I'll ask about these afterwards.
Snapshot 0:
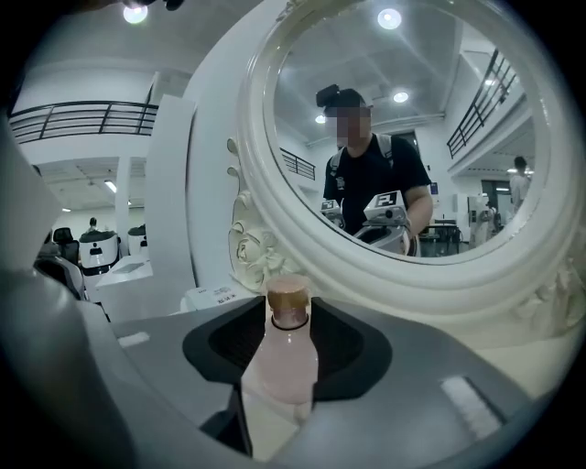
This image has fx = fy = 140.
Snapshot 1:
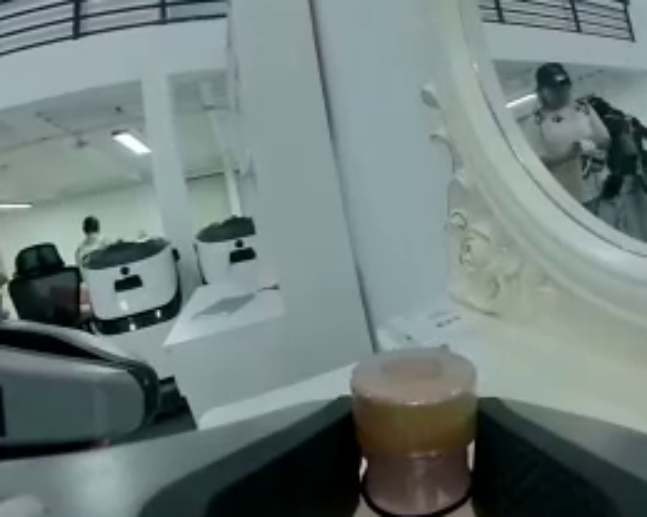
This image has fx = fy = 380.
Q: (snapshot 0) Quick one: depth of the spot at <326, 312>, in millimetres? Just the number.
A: 77
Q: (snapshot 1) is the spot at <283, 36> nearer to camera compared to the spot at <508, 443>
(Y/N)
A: N.
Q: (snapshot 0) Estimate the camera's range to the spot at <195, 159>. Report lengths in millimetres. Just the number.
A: 599
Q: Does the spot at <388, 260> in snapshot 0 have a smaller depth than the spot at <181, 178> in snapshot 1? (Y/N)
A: Y.
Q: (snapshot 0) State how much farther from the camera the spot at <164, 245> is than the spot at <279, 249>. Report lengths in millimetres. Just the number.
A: 409
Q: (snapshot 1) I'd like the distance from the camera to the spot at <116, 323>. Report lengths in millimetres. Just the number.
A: 2232
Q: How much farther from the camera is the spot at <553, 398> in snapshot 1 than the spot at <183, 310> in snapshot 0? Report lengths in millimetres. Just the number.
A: 64
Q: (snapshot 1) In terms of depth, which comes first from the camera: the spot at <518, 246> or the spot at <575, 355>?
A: spot at <575, 355>
